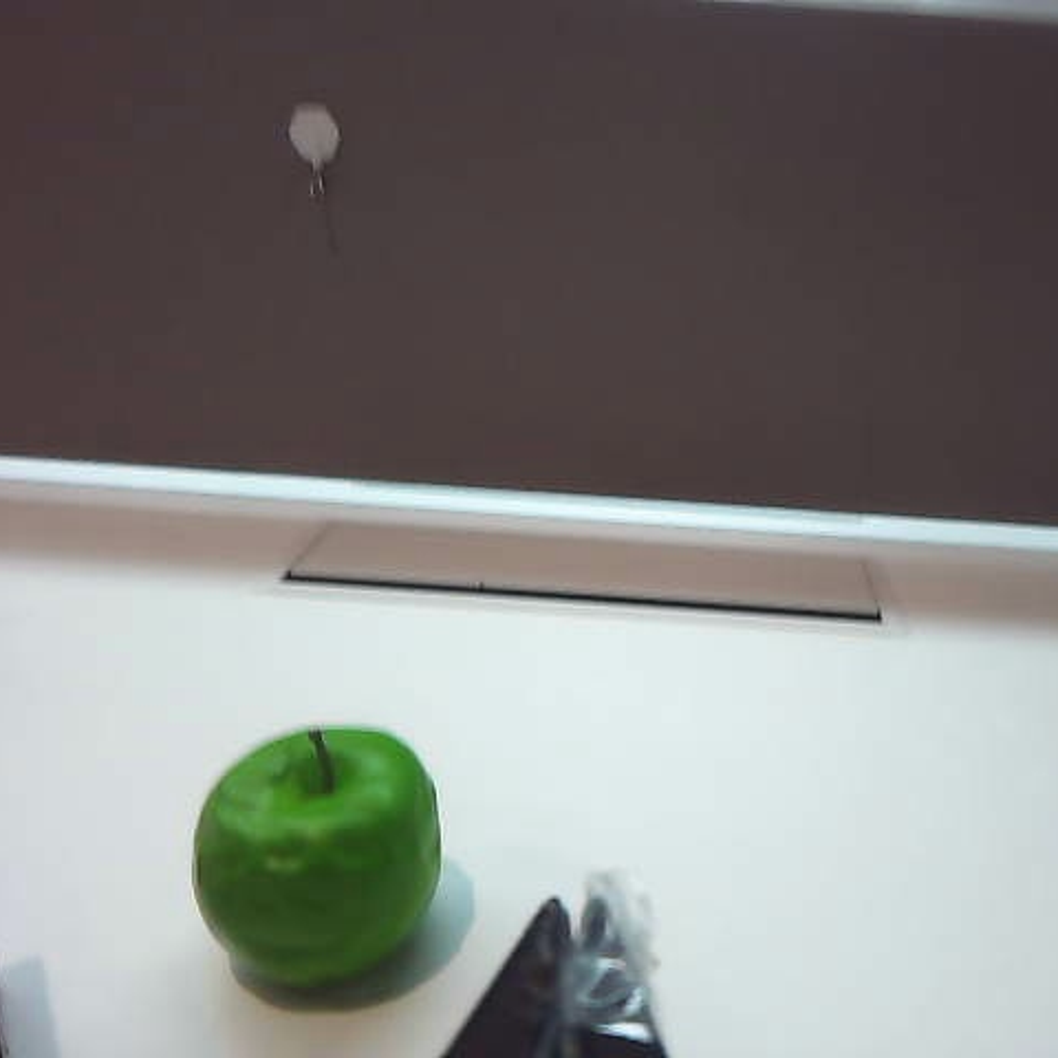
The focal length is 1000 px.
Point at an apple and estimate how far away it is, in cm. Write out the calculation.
Location: (320, 856)
Opposite edges: (303, 731), (330, 983)
Span in pixels = sqrt((330 - 303)**2 + (983 - 731)**2) = 253 px
Real span ~ 8.2 cm
Depth = focal length * real span / span in pixels = 1000 * 8.2 / 253 = 32.4 cm
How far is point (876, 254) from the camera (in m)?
0.642
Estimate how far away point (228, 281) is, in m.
0.663
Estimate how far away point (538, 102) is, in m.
0.612
